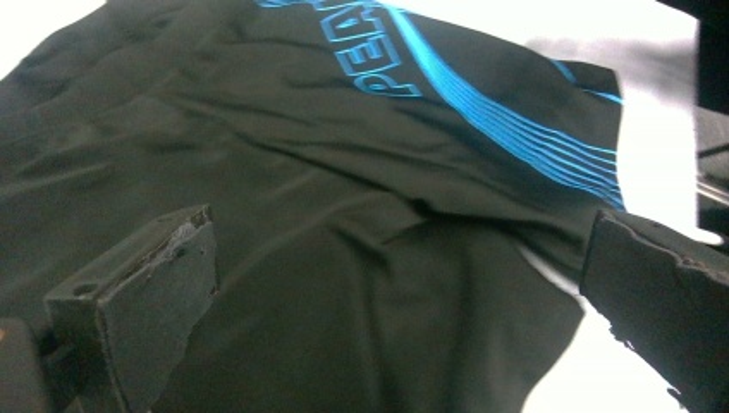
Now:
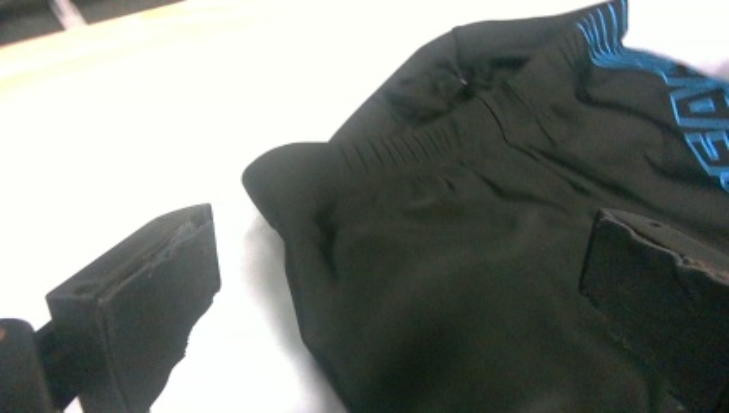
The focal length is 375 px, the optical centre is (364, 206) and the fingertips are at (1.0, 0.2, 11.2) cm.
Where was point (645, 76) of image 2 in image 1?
[298, 7]
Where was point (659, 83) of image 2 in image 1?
[309, 10]
